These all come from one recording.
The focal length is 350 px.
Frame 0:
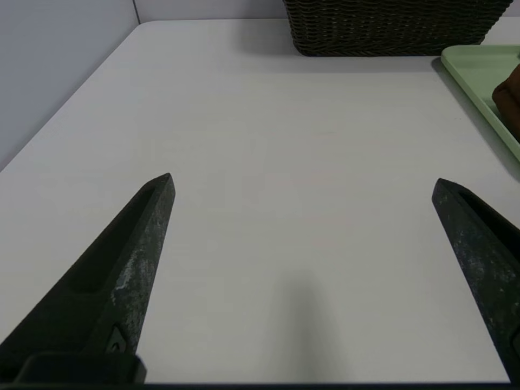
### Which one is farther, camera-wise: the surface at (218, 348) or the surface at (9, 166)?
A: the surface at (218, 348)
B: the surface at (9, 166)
B

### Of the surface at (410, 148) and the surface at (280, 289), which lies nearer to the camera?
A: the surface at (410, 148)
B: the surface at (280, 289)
B

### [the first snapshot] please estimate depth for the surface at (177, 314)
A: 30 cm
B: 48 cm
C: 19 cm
C

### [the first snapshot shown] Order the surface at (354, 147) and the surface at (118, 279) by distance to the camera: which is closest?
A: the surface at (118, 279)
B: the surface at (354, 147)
A

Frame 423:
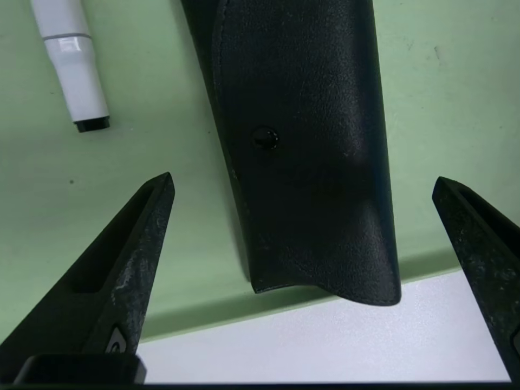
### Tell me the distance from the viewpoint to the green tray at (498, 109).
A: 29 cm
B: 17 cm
B

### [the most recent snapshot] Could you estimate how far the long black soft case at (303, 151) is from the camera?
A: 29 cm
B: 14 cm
B

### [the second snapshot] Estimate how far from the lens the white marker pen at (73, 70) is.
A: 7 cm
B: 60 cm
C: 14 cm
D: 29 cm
C

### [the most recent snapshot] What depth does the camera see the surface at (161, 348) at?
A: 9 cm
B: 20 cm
B

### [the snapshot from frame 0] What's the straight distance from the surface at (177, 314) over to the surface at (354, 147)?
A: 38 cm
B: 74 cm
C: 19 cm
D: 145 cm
C

